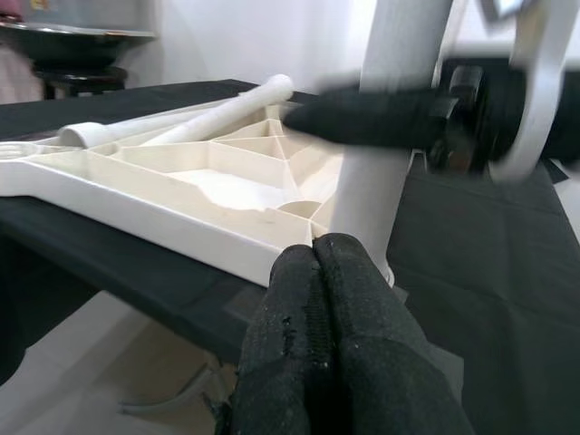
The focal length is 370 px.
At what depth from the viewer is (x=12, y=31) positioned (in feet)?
2.806

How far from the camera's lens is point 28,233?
27.2cm

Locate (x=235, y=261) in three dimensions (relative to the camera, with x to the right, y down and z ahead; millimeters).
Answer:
(-38, 30, 247)

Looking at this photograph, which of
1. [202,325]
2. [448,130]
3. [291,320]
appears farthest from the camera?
[202,325]

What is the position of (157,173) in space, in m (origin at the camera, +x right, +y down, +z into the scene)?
(-0.106, -0.034, 0.289)

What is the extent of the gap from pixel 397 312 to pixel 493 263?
0.980 feet

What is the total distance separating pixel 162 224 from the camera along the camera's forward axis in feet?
0.855

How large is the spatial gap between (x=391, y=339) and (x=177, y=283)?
0.207 meters

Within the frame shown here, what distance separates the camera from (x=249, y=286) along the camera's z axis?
0.791ft

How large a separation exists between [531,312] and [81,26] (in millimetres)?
1039

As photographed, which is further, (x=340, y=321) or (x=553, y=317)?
(x=553, y=317)

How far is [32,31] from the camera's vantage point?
32.93 inches

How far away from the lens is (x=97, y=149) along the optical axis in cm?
32.0

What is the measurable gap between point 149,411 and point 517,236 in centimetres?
81.9

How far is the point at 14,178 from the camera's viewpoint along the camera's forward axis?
295mm

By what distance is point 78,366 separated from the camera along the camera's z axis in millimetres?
875

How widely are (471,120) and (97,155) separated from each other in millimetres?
281

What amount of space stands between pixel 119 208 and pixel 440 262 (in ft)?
0.856

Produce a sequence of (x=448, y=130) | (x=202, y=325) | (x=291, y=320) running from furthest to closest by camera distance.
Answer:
1. (x=202, y=325)
2. (x=448, y=130)
3. (x=291, y=320)

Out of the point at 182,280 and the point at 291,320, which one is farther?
the point at 182,280

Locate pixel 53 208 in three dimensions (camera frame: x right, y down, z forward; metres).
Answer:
(-0.194, -0.007, 0.296)

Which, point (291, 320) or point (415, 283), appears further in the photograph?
point (415, 283)

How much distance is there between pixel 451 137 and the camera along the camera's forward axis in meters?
0.148
